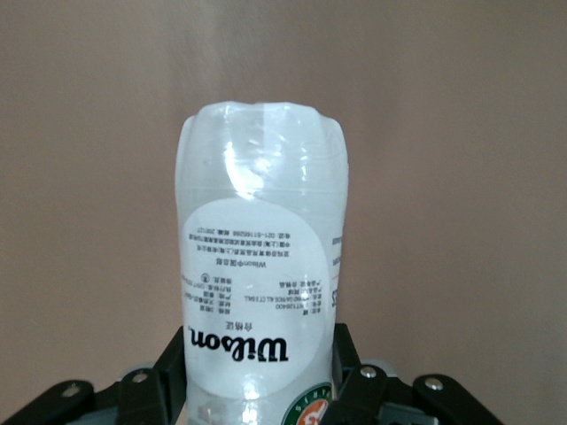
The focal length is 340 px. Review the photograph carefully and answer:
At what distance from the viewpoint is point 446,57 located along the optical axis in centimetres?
23.1

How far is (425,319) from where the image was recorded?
263mm

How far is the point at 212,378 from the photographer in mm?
120

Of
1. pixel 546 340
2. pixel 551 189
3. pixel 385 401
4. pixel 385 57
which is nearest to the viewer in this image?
pixel 385 401

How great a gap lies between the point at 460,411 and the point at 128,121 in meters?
0.235

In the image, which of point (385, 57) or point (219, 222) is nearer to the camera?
point (219, 222)

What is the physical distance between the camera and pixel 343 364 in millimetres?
122

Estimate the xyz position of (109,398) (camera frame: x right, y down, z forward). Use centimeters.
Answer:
(-5.6, 5.9, 10.9)

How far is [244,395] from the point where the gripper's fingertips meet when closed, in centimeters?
4.6

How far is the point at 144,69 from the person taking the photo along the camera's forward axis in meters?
0.224

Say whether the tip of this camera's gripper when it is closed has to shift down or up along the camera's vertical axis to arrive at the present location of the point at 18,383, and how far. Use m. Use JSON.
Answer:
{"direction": "down", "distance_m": 0.067}

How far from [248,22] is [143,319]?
22.0 centimetres

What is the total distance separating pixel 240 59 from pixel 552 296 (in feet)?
0.960

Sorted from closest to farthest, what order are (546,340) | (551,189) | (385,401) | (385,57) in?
1. (385,401)
2. (385,57)
3. (551,189)
4. (546,340)

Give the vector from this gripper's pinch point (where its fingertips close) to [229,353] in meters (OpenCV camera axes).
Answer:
(-0.009, -0.012, -0.046)

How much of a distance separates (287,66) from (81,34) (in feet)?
0.440

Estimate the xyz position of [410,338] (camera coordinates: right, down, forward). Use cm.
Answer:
(9.7, 9.7, 26.5)

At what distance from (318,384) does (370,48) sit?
0.678 ft

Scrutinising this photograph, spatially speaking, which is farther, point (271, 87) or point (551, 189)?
point (551, 189)

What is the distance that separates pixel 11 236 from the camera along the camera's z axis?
23.8 centimetres

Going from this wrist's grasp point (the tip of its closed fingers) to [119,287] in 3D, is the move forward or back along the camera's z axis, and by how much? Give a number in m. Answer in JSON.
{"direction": "forward", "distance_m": 0.084}

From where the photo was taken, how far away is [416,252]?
0.832 feet

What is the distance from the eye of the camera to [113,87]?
0.225 meters

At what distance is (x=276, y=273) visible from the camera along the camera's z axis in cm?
11.6

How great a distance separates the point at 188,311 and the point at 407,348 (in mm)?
204

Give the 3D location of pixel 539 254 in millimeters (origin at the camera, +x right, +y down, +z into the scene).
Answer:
(194, 31, 258)

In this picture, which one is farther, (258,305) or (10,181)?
(10,181)
